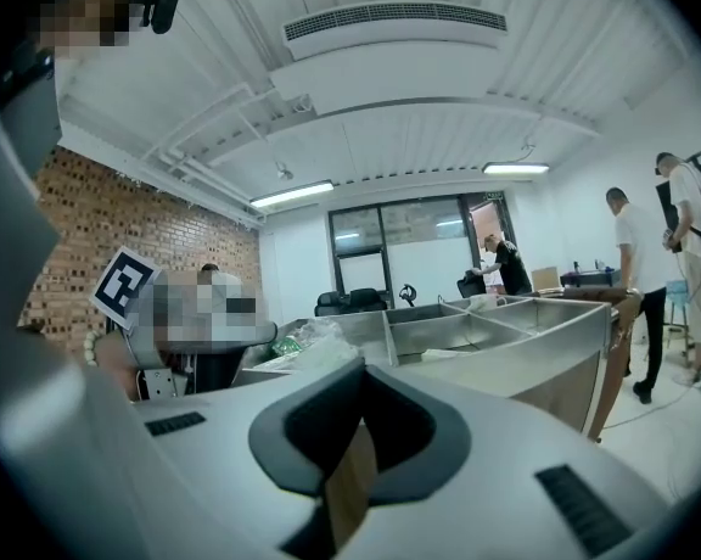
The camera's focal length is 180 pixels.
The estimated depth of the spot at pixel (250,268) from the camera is 2.94m.
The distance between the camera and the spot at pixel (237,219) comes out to 2.67m.
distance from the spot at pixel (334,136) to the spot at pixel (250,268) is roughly 2.42m
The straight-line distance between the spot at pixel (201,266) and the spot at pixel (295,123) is 1.99m.
